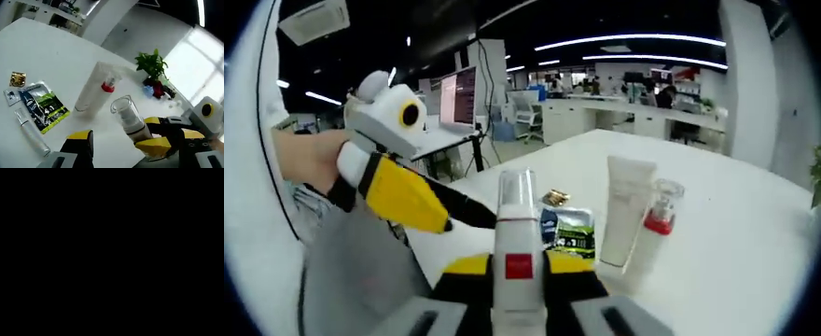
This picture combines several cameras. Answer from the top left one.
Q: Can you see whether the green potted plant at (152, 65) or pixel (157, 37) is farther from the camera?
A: pixel (157, 37)
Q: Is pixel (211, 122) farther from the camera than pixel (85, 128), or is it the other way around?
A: pixel (85, 128)
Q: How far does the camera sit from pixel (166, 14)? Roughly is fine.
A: 7 ft
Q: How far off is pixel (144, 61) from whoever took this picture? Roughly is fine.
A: 3 ft
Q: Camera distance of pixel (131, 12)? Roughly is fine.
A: 10 ft
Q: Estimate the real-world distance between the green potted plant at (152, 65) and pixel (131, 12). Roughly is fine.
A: 10 ft
